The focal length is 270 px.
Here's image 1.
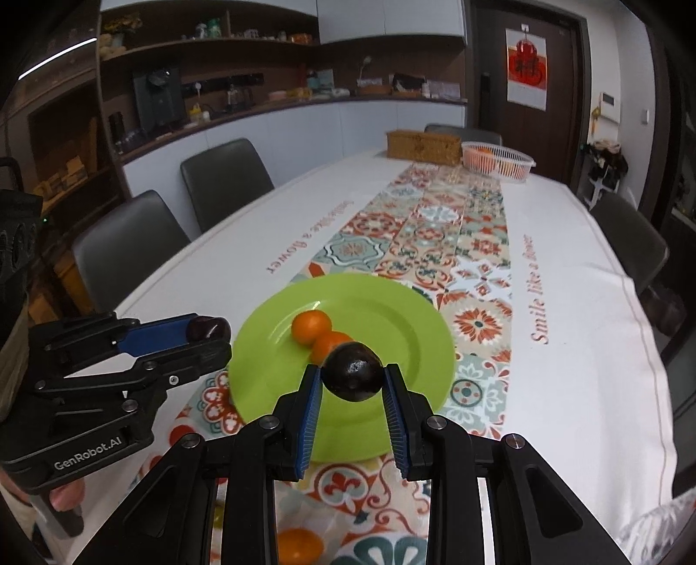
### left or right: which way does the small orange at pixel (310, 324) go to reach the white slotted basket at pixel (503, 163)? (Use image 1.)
Right

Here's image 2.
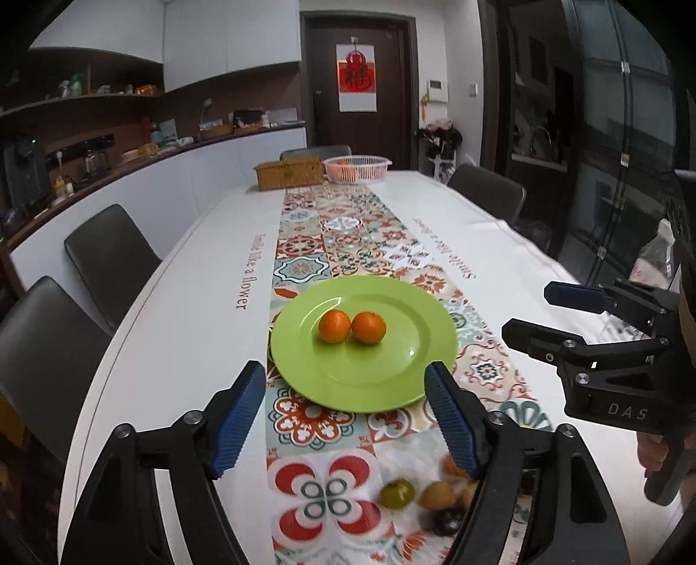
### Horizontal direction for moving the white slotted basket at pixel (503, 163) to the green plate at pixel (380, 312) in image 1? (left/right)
Left

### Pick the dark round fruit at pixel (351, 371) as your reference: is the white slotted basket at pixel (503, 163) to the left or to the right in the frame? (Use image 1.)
Right

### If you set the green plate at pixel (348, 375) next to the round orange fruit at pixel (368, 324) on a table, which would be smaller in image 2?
The round orange fruit

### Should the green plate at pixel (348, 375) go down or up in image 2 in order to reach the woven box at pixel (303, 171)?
Up

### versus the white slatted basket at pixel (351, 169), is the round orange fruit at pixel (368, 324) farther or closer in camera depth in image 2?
Closer

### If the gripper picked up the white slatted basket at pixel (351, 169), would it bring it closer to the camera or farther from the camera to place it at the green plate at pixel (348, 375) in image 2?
Closer

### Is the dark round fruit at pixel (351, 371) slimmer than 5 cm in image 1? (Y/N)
Y

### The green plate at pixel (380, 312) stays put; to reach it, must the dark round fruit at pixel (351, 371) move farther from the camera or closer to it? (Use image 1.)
Farther

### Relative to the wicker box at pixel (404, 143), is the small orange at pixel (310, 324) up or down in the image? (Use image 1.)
Down

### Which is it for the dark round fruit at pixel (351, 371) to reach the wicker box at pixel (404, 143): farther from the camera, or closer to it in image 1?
Farther

